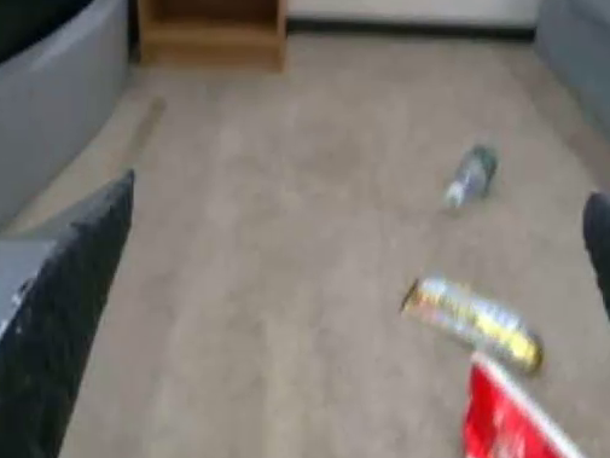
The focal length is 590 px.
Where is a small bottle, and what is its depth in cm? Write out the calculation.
Pixel: (480, 163)
Edge pixels: (458, 207), (488, 148)
Apparent size = √((488 − 458)² + (207 − 148)²) = 66 px
True size ≈ 11.8 cm
Depth = focal length × true size ÷ apparent size = 590 × 11.8 ÷ 66 = 105.5 cm
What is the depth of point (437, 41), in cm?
194.8
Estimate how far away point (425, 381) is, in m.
0.776
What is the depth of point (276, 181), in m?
1.176
